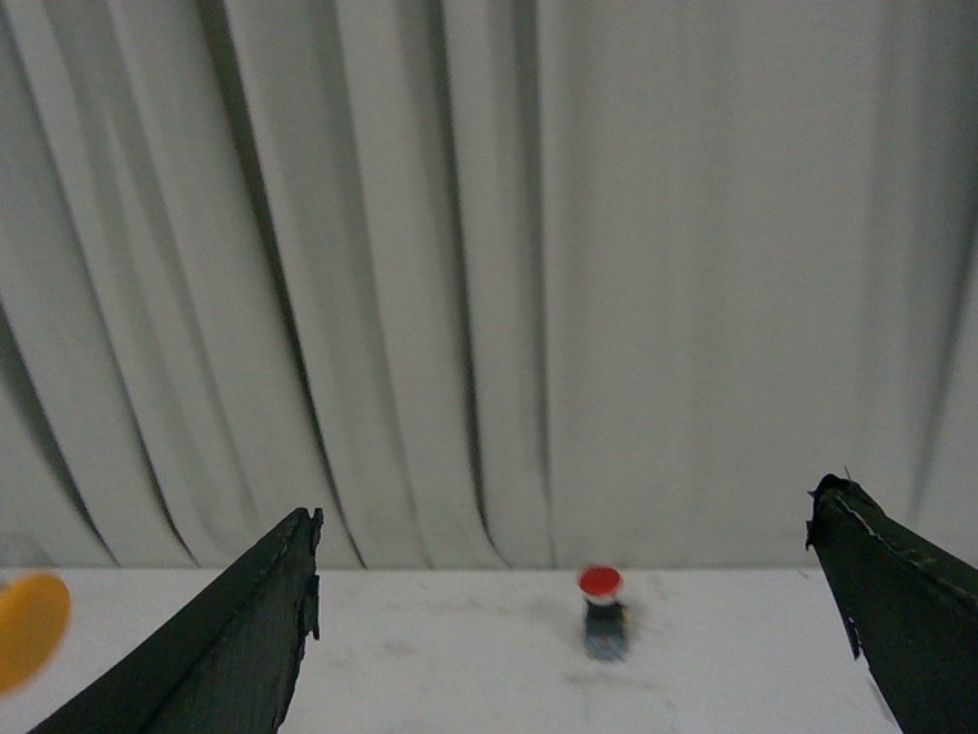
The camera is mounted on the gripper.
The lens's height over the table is forty-two centimetres.
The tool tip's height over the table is thirty-six centimetres.
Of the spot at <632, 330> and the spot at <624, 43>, the spot at <632, 330> is lower.
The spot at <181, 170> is forty-six centimetres above the table.
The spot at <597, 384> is twenty-two centimetres above the table.
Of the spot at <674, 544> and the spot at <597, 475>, the spot at <597, 475> is higher.
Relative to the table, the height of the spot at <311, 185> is forty-three centimetres.
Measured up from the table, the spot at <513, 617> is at zero centimetres.
